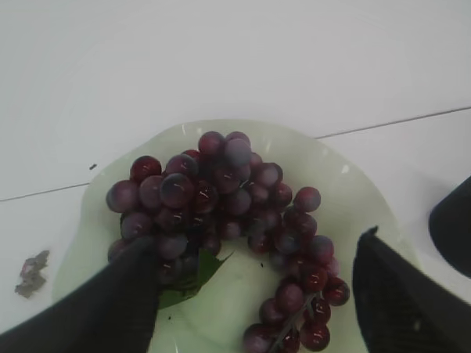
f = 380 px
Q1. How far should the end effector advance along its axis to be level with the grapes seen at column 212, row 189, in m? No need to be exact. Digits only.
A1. 0.10

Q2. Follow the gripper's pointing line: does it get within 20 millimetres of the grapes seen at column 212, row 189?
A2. no

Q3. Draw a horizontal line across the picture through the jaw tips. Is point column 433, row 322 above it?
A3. no

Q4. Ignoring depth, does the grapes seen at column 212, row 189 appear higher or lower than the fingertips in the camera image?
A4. higher

